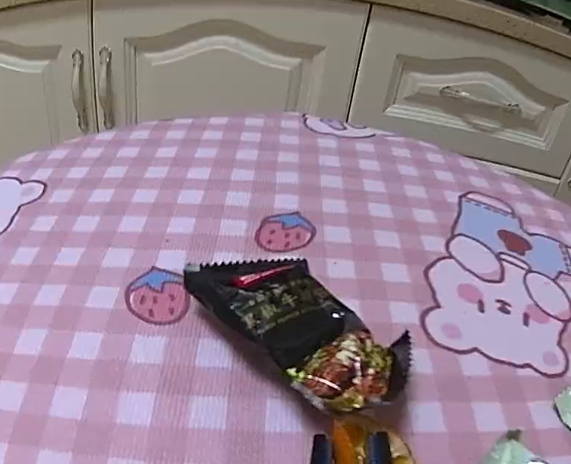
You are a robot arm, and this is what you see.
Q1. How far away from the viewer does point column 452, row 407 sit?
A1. Looks like 14.3 centimetres.

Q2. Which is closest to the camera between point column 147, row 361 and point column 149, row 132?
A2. I'd say point column 147, row 361.

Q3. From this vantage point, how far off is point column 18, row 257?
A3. Estimated at 18.9 centimetres.

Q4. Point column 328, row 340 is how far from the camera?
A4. 14.5 centimetres.

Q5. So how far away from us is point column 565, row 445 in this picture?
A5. Its depth is about 13.0 centimetres.

